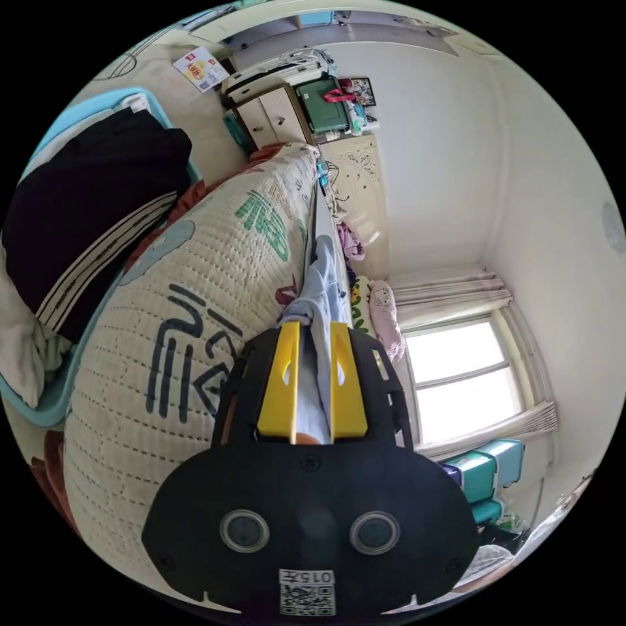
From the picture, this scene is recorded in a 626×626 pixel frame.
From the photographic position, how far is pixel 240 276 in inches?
6.46

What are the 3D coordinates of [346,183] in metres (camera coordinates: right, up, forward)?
(0.330, 1.449, 1.638)

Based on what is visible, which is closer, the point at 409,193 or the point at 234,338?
the point at 234,338

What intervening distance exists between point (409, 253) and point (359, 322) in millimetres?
1583

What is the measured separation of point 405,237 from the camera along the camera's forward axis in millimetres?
2228

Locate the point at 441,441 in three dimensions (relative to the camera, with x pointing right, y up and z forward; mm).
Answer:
(1287, -1270, 1350)

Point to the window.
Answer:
(463, 378)

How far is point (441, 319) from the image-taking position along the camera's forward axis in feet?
7.195

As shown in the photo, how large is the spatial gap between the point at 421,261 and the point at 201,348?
10.130ft

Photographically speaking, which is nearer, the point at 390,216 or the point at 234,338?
the point at 234,338

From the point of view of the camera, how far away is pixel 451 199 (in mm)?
1649

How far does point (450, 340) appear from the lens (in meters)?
2.207

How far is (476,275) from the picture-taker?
2.188 meters

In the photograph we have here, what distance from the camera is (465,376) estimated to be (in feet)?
6.019

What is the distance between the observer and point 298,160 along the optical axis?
655mm

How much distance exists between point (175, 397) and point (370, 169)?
2.283 metres

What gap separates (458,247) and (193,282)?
10.708ft

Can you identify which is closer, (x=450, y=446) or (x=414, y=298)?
(x=450, y=446)

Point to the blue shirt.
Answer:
(321,287)

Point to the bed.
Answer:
[195, 274]
